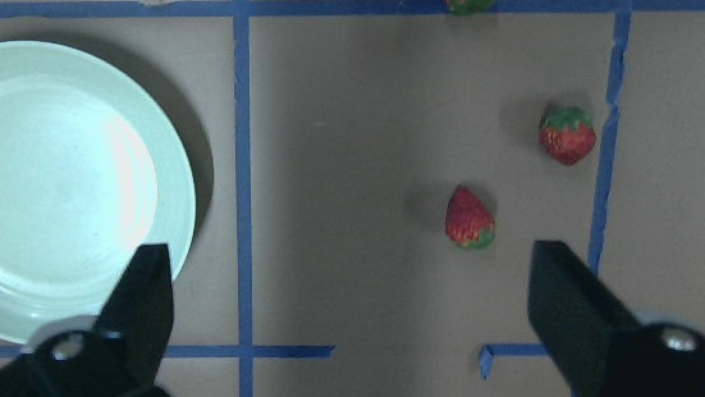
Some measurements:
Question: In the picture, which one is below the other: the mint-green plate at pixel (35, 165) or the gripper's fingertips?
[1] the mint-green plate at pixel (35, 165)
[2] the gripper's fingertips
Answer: 2

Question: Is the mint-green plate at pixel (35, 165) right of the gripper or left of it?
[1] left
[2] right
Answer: 1

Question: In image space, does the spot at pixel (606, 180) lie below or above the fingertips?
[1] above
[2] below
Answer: 1

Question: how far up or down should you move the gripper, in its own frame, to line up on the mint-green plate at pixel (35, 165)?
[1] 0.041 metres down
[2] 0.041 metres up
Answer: 1

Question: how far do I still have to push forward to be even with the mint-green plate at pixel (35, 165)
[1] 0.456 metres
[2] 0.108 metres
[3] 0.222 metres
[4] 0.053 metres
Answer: 3

